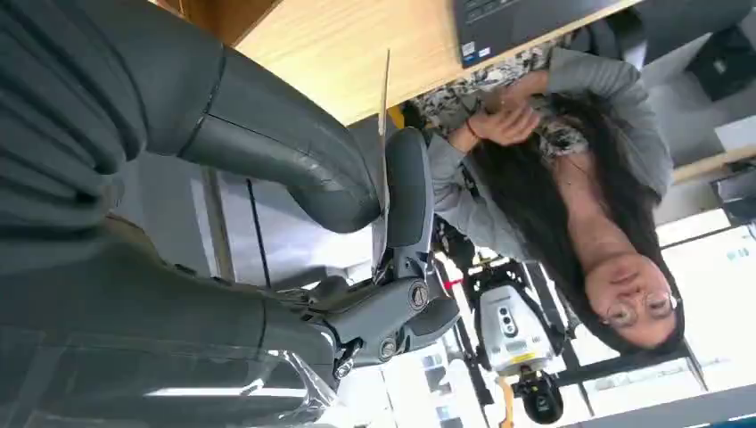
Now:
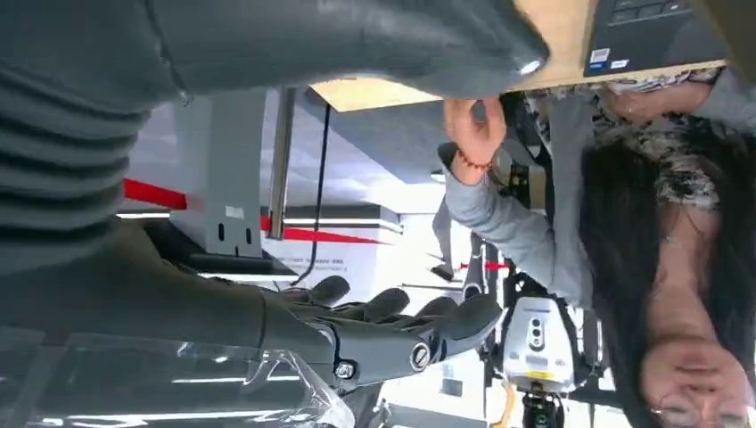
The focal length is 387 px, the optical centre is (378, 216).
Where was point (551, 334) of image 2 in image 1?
[519, 316]
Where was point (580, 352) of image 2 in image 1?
[549, 323]
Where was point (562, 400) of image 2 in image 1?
[552, 379]
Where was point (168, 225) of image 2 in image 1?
hidden
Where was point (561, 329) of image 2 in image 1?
[526, 309]
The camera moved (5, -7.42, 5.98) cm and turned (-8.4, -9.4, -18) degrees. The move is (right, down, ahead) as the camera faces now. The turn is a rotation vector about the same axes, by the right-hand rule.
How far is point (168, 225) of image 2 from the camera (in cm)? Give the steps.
Match in image 1: hidden, so can't triangulate
Estimated depth ~ 106.2 cm
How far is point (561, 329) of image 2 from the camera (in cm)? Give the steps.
Match in image 1: (526, 309)
Lens distortion: small
With the camera's turn undone = (526, 309) rotated by (8.4, 9.4, 18) degrees = (567, 308)
Parallax in y = 308 - 329 = -21 px
Pixels from centre = 308 - 216 = 92 px
Depth = (focal length * move down - pixels from centre * move ahead) / parallax = (387 * (-7.42) - 92 * 5.98) / (-21) = (-2871.54 - 550.16) / (-21) = -3421.7 / (-21) = 162.9 cm
